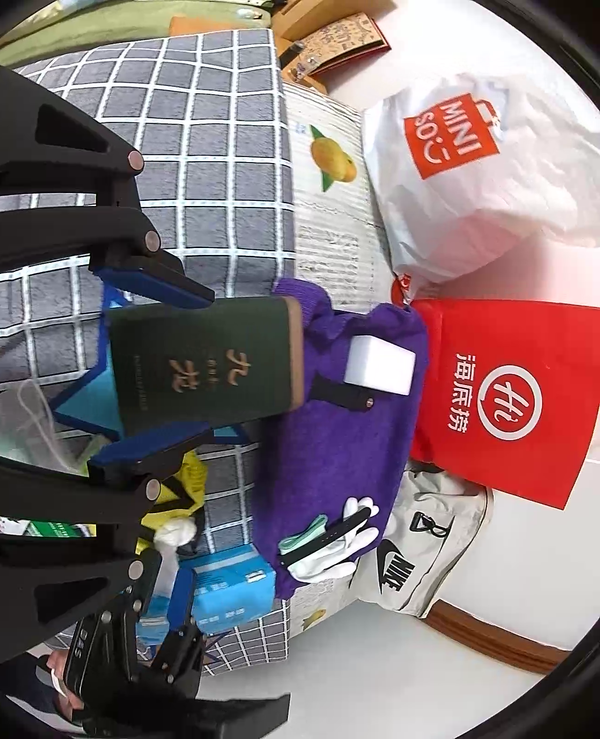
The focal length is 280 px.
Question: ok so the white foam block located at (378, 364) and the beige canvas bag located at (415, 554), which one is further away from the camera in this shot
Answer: beige canvas bag

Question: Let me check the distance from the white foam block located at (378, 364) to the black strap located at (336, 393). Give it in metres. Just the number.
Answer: 0.052

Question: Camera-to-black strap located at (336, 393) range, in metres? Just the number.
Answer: 0.286

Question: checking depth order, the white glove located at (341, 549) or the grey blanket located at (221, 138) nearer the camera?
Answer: grey blanket

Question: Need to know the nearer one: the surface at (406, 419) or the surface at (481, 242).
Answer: surface at (481, 242)

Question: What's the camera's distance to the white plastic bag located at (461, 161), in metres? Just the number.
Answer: 0.158

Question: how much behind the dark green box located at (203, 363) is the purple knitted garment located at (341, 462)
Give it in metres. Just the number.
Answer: 0.160

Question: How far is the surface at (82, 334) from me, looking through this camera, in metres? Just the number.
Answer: 0.165

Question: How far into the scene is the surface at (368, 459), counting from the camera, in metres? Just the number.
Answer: 0.344

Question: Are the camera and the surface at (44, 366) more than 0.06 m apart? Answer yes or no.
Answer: yes

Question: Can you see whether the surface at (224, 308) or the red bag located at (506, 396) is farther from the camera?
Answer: red bag located at (506, 396)

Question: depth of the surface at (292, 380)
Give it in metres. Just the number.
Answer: 0.189

